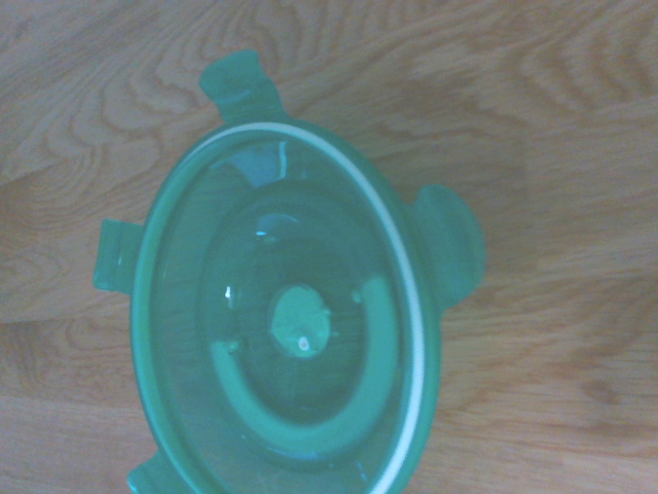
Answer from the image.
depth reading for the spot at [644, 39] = 192 millimeters.
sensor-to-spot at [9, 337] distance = 442 millimeters.
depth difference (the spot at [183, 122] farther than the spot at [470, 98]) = 109 millimeters.
